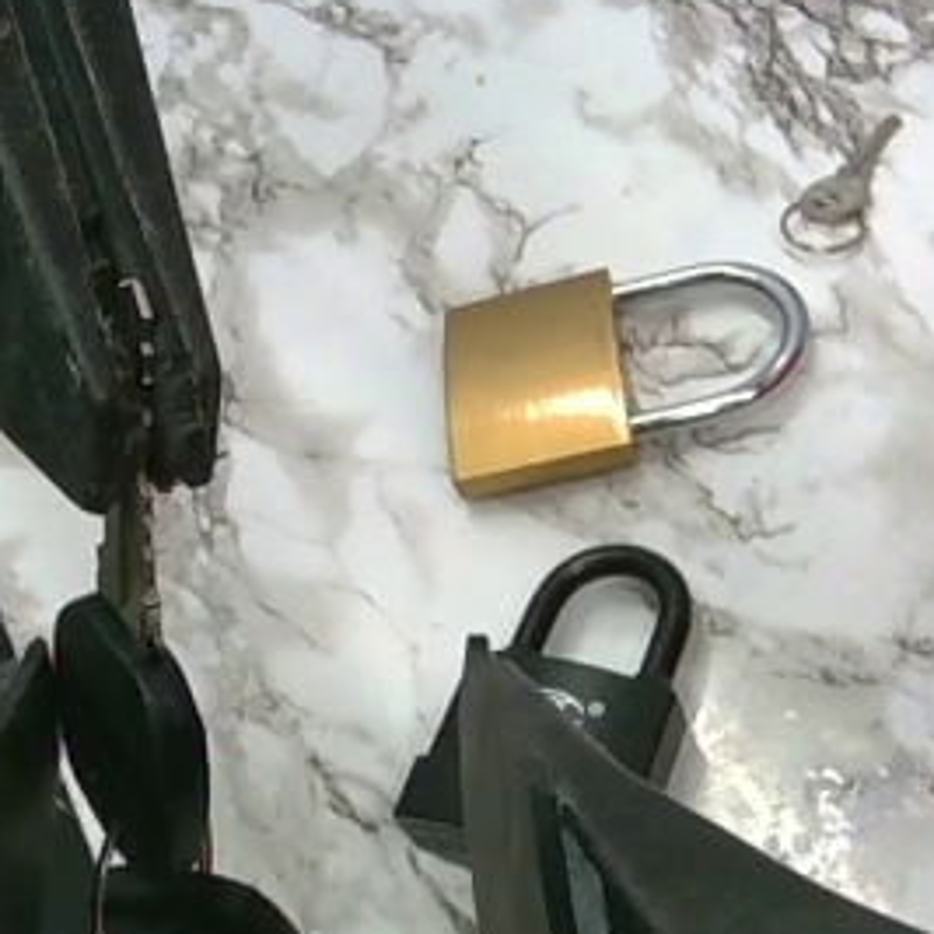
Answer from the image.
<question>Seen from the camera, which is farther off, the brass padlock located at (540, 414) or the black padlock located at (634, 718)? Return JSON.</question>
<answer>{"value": "brass padlock"}</answer>
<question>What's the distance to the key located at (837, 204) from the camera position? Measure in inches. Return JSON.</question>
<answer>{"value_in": 16}</answer>
